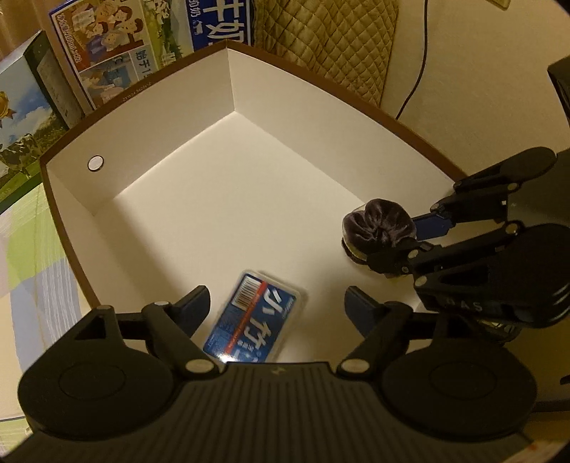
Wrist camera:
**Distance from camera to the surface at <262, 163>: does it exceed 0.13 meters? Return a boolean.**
true

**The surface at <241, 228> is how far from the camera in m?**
Around 0.267 meters.

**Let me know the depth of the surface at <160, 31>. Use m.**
That's 0.263 meters.

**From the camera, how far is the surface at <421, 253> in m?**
The depth is 0.135 meters.

